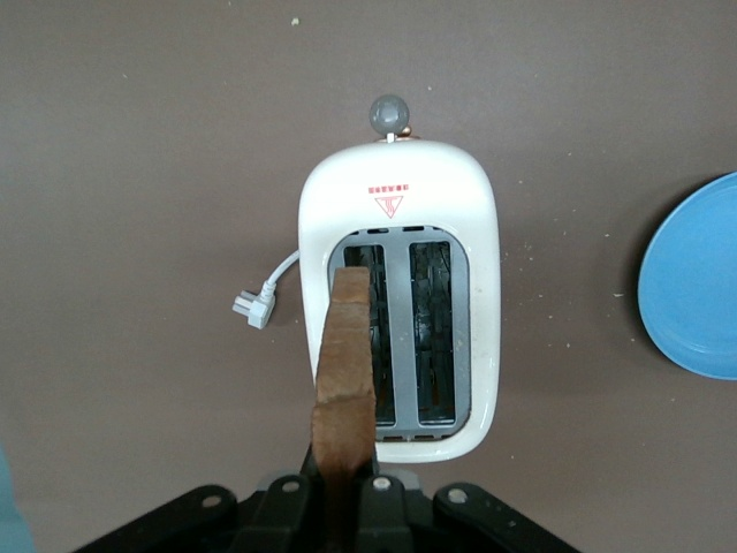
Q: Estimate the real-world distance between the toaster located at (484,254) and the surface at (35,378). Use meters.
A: Approx. 0.533 m
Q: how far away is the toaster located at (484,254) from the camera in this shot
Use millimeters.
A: Approx. 272 mm
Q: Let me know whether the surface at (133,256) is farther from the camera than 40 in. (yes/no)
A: No
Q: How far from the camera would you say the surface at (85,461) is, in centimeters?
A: Approx. 53.7 cm
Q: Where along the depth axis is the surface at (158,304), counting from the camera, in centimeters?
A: Approx. 47.4 cm
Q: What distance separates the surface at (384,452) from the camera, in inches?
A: Approx. 12.2 in
